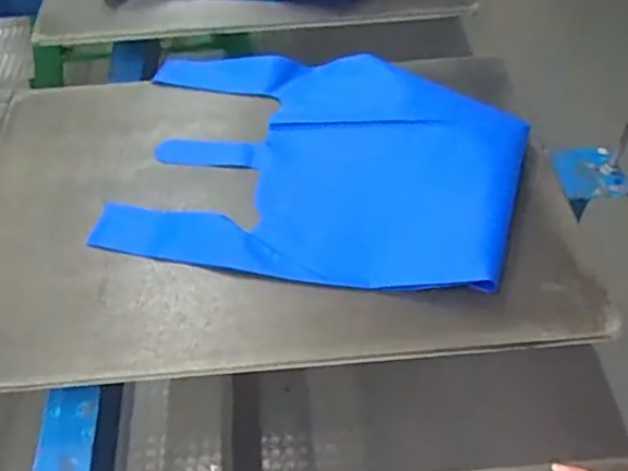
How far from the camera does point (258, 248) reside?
24.51 inches

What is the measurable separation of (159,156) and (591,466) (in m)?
0.502

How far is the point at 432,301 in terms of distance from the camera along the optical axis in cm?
59.8

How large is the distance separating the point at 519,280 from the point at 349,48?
0.455m

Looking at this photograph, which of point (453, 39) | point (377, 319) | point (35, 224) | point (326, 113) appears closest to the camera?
point (377, 319)

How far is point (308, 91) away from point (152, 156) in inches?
7.87

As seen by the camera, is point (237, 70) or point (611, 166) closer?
point (611, 166)

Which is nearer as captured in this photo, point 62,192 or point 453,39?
point 62,192

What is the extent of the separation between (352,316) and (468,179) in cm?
19.4

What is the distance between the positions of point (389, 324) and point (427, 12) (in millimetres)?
495

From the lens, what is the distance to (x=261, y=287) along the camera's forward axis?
0.603 m

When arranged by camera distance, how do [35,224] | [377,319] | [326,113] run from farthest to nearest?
[326,113] → [35,224] → [377,319]

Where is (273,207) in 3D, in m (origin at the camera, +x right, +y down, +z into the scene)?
(-0.041, -0.028, 0.662)

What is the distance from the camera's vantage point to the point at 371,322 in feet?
1.912

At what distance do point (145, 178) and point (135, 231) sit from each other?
79 mm

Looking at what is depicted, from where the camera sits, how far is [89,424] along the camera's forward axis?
1.893ft

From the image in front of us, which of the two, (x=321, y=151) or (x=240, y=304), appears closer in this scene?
(x=240, y=304)

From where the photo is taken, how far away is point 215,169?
0.698 m

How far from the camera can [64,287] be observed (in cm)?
59.6

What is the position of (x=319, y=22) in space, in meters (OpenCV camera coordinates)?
(0.008, -0.285, 0.878)

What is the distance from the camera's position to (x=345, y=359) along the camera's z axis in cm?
56.0

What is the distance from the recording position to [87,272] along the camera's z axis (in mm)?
608

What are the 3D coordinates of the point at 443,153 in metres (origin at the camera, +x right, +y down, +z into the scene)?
(0.134, -0.085, 0.686)
